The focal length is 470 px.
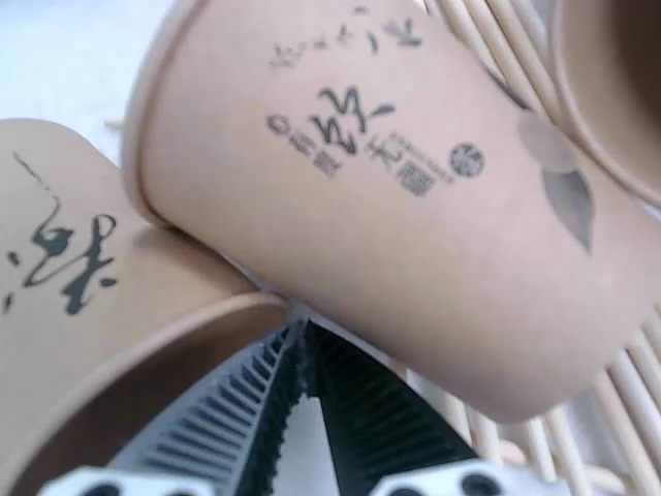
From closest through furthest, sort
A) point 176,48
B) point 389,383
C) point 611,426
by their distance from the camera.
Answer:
1. point 176,48
2. point 389,383
3. point 611,426

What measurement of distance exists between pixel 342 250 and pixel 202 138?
1.29 inches

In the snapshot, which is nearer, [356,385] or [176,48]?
[176,48]

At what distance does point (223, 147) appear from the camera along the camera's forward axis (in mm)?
86

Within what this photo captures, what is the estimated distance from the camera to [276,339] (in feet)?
0.386

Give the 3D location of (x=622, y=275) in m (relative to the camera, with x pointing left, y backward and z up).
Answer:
(-0.054, -0.085, -0.006)

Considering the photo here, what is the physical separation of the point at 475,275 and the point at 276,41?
0.054 metres

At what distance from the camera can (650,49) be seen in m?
0.124

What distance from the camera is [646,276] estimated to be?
8.7 cm

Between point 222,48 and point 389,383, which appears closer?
point 222,48

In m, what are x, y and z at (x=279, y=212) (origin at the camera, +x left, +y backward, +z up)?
(0.008, -0.088, 0.006)

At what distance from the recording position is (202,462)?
8.2cm

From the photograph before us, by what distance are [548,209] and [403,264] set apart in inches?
1.09

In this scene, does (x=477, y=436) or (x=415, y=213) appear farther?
(x=477, y=436)

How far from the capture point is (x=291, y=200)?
0.283 feet

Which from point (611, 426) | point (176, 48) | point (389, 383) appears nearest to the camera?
point (176, 48)

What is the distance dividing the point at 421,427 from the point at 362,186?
47 mm

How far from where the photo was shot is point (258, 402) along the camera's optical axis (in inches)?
3.82

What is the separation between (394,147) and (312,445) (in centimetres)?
10.2

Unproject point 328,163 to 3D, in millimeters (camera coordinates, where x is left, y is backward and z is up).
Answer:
(-1, -83, 14)

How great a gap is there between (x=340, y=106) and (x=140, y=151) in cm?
4.1

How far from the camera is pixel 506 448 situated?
137 mm

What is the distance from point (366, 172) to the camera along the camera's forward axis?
0.270ft
